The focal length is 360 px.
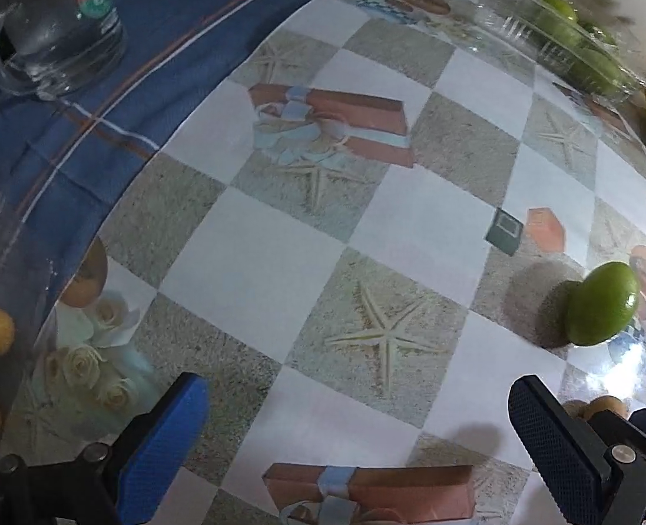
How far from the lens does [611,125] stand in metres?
0.23

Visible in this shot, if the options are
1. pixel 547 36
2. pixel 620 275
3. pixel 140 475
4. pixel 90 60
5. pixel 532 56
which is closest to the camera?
pixel 140 475

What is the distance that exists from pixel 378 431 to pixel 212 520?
85mm

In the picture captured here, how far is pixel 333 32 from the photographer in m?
0.22

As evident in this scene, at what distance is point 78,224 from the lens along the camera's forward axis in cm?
16.3

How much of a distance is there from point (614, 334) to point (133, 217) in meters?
0.26

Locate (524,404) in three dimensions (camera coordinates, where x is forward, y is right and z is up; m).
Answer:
(0.093, 0.062, -0.044)

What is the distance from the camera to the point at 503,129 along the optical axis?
0.21 m

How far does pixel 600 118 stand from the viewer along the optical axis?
0.23 meters

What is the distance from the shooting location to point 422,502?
0.13m

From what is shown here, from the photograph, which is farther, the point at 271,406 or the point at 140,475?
the point at 271,406

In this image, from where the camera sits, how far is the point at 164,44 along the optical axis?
0.705ft

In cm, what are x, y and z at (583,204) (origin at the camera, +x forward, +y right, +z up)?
(19.4, 17.2, 4.0)

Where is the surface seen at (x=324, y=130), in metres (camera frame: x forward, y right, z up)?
(0.192, 0.000, 0.073)

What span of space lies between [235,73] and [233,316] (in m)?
0.15

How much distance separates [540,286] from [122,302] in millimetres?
214

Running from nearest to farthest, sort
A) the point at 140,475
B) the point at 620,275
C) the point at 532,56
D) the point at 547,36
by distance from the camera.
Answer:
the point at 140,475, the point at 620,275, the point at 547,36, the point at 532,56

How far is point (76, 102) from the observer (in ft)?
0.63

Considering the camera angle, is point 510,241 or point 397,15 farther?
point 397,15

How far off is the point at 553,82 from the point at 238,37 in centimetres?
26.0

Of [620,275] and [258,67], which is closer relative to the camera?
[620,275]

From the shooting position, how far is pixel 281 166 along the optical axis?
0.18m

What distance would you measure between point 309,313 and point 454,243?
82 millimetres
